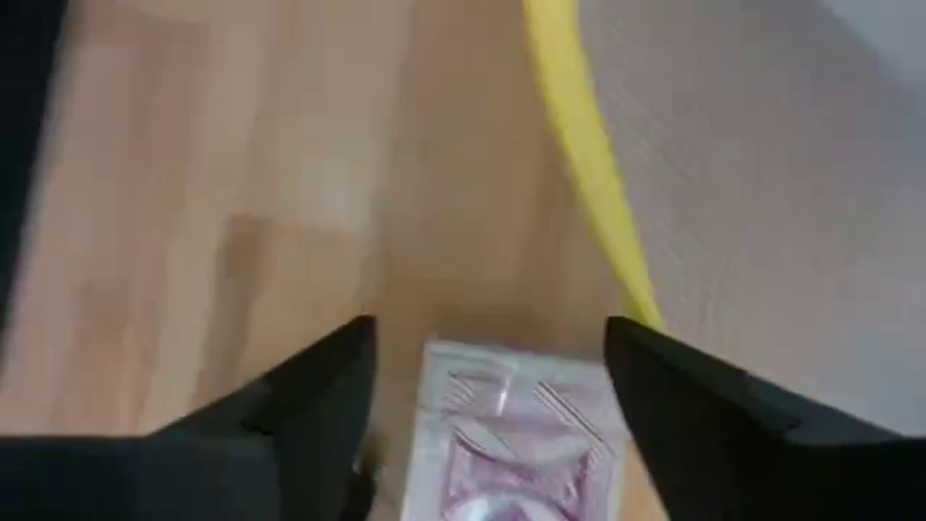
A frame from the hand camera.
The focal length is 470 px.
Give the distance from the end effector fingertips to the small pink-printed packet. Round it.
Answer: Estimated at 5 cm.
